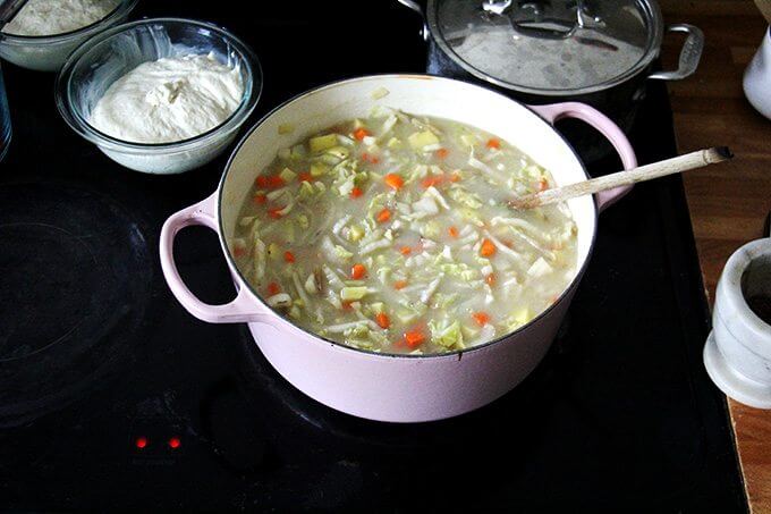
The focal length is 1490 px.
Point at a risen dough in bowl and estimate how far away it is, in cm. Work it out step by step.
Location: (169, 100)
Edges: (89, 119), (242, 82)
Apparent size = sqrt((242 - 89)**2 + (119 - 82)**2) = 157 px
True size ~ 13.6 cm
Depth = focal length * true size / apparent size = 1490 * 13.6 / 157 = 129.1 cm
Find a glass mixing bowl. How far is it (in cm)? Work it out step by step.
Location: (128, 57)
Edges: (56, 89), (260, 86)
Apparent size = sqrt((260 - 56)**2 + (89 - 86)**2) = 204 px
True size ~ 18.1 cm
Depth = focal length * true size / apparent size = 1490 * 18.1 / 204 = 132.2 cm
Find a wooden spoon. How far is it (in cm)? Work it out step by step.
Location: (623, 178)
Edges: (509, 205), (729, 151)
Apparent size = sqrt((729 - 509)**2 + (205 - 151)**2) = 227 px
True size ~ 16.8 cm
Depth = focal length * true size / apparent size = 1490 * 16.8 / 227 = 110.3 cm
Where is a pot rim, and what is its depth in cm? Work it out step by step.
Location: (380, 353)
Edges: (220, 183), (587, 264)
Apparent size = sqrt((587 - 220)**2 + (264 - 183)**2) = 376 px
True size ~ 26.4 cm
Depth = focal length * true size / apparent size = 1490 * 26.4 / 376 = 104.6 cm
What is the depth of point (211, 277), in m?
1.26
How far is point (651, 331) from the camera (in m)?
1.23
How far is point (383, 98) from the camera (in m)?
1.27
